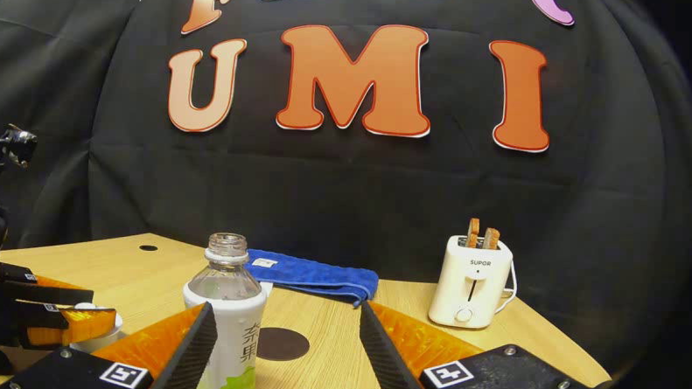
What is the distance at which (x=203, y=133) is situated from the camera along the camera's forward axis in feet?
2.131

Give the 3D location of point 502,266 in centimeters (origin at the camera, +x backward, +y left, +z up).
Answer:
(-38.5, -25.7, -12.8)

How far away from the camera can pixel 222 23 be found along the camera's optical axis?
625 millimetres

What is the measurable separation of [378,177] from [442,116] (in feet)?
0.661

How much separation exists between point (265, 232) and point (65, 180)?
0.756 meters

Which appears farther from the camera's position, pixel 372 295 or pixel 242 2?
pixel 242 2

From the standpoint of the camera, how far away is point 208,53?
63.4 centimetres

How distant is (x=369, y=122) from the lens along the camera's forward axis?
568mm

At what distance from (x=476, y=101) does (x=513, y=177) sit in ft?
0.635

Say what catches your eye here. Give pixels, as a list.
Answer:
- water bottle (229,330)

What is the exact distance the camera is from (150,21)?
0.676m

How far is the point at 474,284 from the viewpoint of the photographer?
39.2cm

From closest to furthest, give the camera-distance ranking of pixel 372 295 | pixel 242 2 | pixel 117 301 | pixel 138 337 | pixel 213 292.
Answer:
pixel 138 337 → pixel 213 292 → pixel 117 301 → pixel 372 295 → pixel 242 2

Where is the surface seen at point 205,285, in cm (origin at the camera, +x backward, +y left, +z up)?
(-15.4, 8.7, -6.8)

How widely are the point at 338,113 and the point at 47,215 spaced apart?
3.254ft

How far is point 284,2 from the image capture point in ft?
1.929

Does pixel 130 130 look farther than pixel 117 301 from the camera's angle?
Yes

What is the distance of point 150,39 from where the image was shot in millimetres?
673
